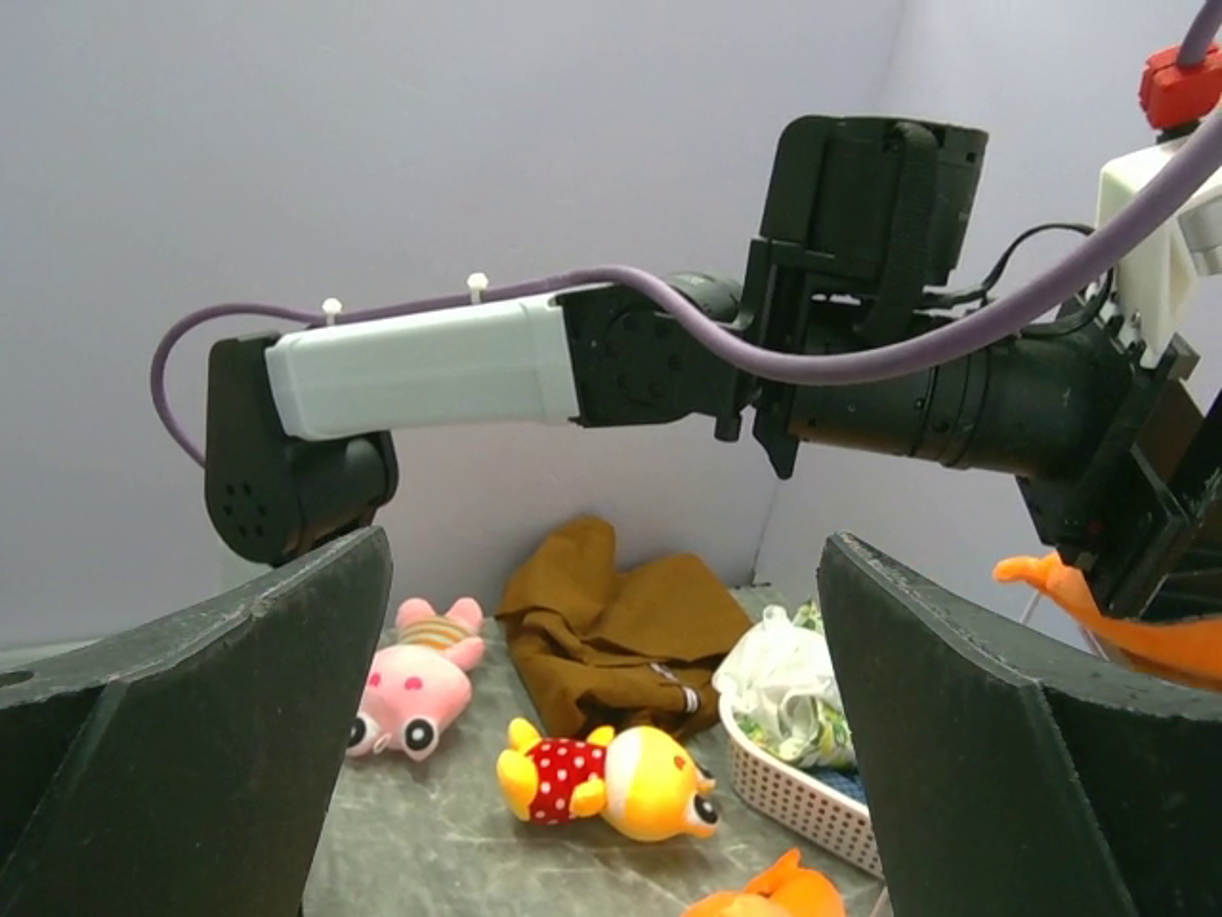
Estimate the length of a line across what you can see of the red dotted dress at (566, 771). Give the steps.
True size ≈ 6.8 cm
Opposite edges: (566, 740), (566, 820)
Apparent size = 820 - 740 = 80 px
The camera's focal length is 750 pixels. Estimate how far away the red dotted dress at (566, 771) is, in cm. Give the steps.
Distance from the camera = focal length · true size / apparent size = 750 · 6.8 / 80 = 63.8 cm
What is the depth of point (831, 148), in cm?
25.6
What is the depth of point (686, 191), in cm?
87.7
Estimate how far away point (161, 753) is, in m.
0.079
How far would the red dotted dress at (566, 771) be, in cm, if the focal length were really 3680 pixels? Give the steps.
Distance from the camera = focal length · true size / apparent size = 3680 · 6.8 / 80 = 312.8 cm
